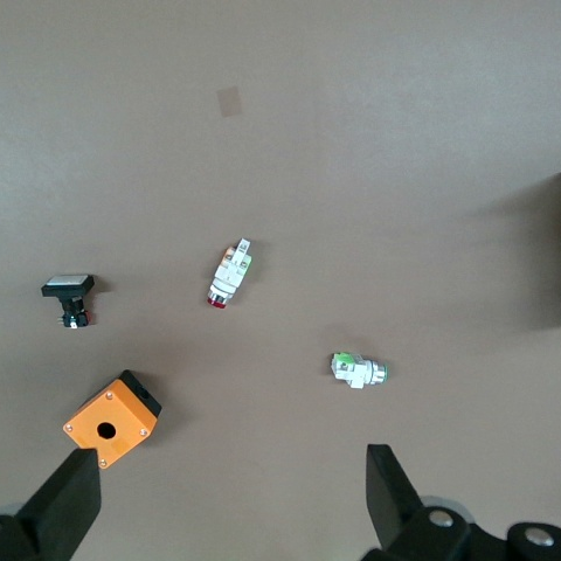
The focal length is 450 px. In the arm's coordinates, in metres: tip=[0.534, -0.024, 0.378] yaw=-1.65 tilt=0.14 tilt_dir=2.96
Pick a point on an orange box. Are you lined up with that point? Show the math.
Orange box: at (116, 420)
Where the gripper would land: (259, 265)
Gap right in the picture ≈ -0.165 m
Gap up in the picture ≈ -0.164 m
Picture right, in the arm's axes = (cos(yaw), sin(yaw)) = (cos(-1.65), sin(-1.65)) = (-0.079, -0.997)
Picture up, in the arm's axes = (-sin(yaw), cos(yaw)) = (0.997, -0.079)
Move = gap right × picture right + gap up × picture up = -0.165 × (-0.079, -0.997) + (-0.164) × (0.997, -0.079) = (-0.150, 0.177) m
Goal = tip + move = (0.534, -0.024) + (-0.150, 0.177) = (0.384, 0.153) m
Distance to move = √((-0.150)² + 0.177²) = 0.232 m
Lined up (within 0.02 m)? 0.232 ≥ 0.02, so no
